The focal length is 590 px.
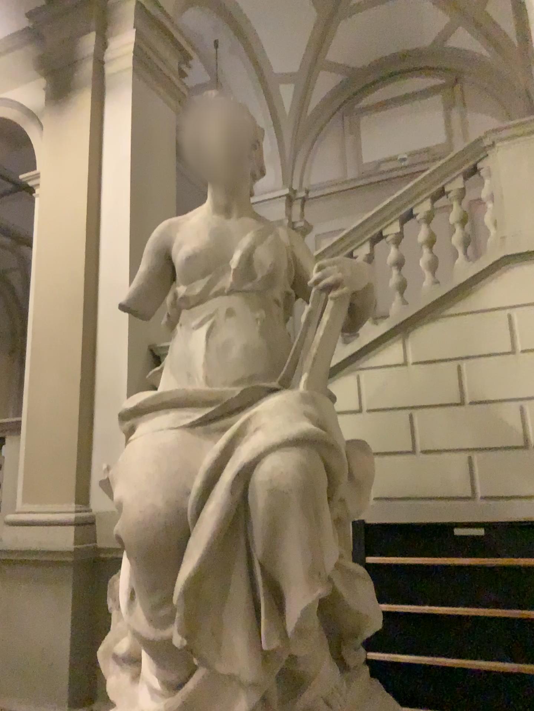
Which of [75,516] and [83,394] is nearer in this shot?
[75,516]

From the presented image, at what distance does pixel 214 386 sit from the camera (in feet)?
8.48

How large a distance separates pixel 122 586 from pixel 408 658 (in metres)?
1.68

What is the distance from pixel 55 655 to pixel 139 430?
2626 mm

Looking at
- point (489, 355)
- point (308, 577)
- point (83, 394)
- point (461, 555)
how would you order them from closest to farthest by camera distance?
1. point (308, 577)
2. point (461, 555)
3. point (489, 355)
4. point (83, 394)

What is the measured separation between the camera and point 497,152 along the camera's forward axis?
13.5ft

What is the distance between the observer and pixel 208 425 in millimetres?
2467

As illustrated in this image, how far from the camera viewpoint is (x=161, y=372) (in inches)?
108

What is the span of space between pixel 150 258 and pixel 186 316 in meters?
0.41

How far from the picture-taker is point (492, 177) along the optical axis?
4.12m

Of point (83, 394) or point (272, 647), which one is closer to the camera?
point (272, 647)

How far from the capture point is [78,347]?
476cm

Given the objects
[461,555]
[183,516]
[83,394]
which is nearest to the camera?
[183,516]

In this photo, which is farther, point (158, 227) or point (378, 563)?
point (378, 563)

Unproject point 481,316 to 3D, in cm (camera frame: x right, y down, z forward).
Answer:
(142, -21, 391)

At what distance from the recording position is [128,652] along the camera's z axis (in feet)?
8.95

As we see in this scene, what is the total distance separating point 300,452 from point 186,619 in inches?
25.4

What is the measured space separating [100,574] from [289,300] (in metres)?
2.77

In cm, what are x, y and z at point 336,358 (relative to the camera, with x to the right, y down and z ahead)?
(50, 7, 422)

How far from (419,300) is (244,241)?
1.70 meters

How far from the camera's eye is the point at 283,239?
2998 millimetres

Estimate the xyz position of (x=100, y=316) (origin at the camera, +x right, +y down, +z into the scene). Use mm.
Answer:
(-1340, -253, 4801)

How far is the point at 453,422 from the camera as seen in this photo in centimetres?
386
